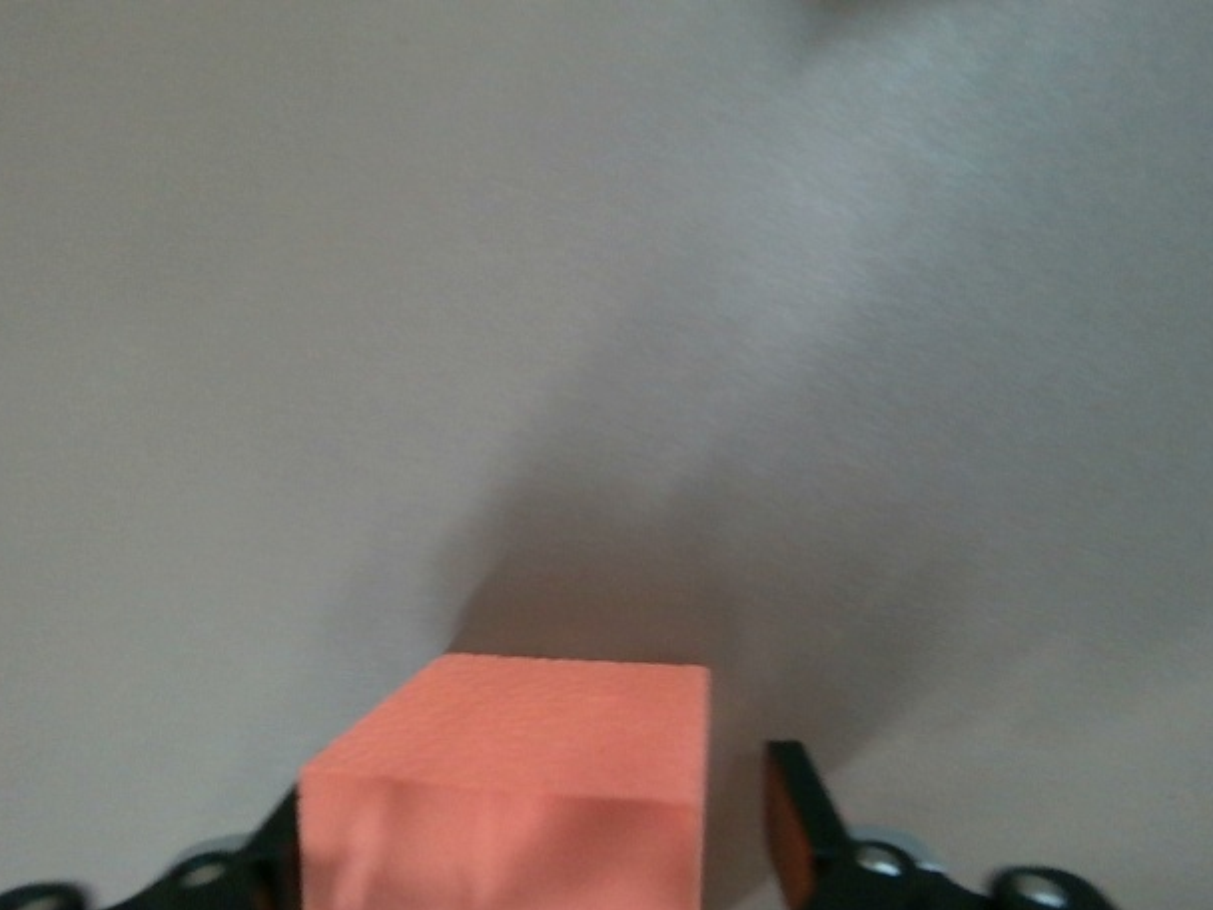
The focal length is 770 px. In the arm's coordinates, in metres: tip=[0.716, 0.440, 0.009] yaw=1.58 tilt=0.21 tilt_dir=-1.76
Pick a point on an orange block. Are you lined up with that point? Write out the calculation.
Orange block: at (515, 809)
Where the gripper would land: (564, 763)
Offset right in the image ≈ 0.008 m, ignoring height (the point only appears left of the landing spot because of the viewpoint)
Offset up in the image ≈ 0.019 m, ignoring height (the point only appears below the landing spot because of the viewpoint)
Image right, in the arm's axes = (cos(yaw), sin(yaw)) = (cos(1.58), sin(1.58)) = (-0.009, 1.000)
Image up, in the arm's axes = (-sin(yaw), cos(yaw)) = (-1.000, -0.009)
Move = offset right × image right + offset up × image up = 0.008 × (-0.009, 1.000) + 0.019 × (-1.000, -0.009) = (-0.019, 0.008) m
New position = tip + move = (0.716, 0.440) + (-0.019, 0.008) = (0.697, 0.448) m
Distance to move = √((-0.019)² + 0.008²) = 0.021 m
Lined up (within 0.02 m)? 0.021 ≥ 0.02, so no
